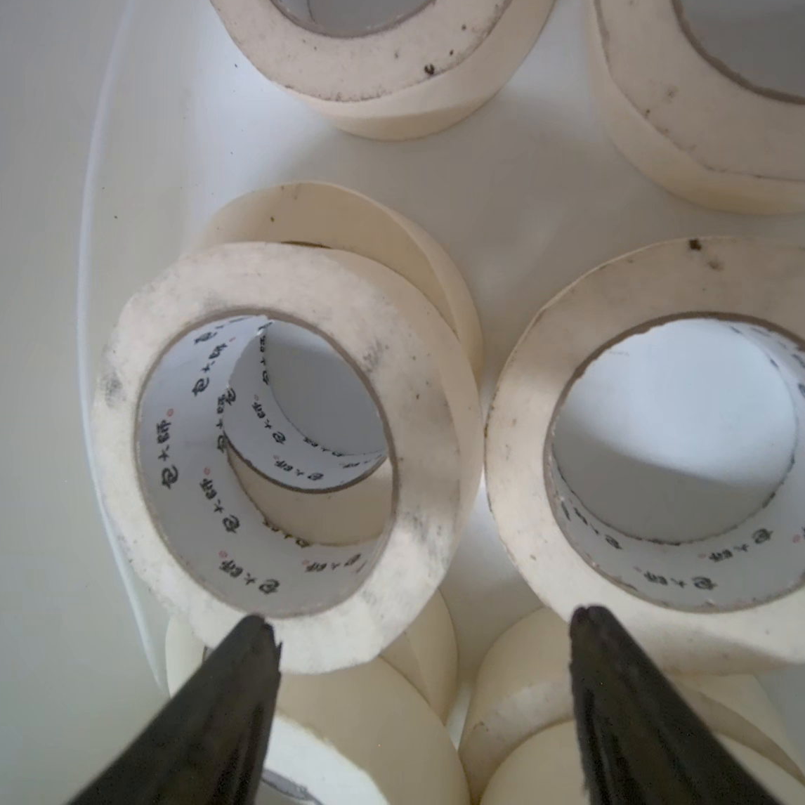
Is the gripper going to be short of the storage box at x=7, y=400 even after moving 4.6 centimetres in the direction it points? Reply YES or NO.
YES
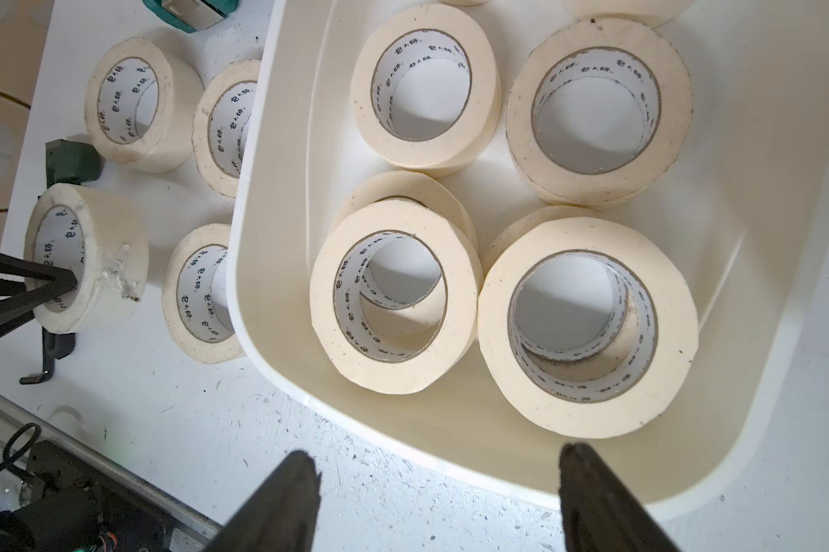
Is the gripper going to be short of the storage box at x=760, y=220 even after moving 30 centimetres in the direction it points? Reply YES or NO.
NO
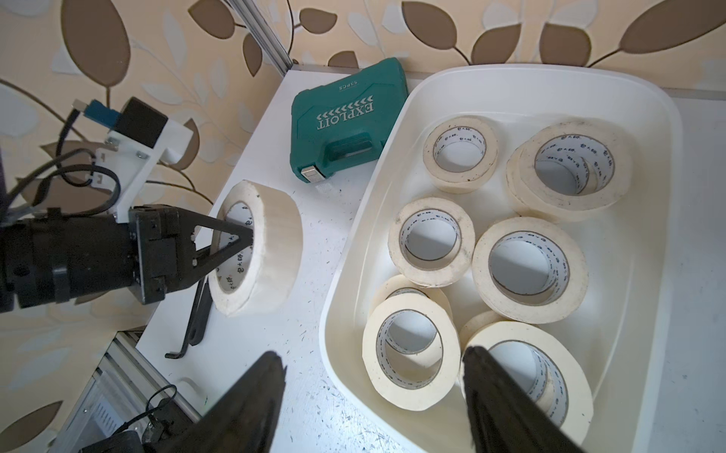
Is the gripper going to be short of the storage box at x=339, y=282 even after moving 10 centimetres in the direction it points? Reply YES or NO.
YES
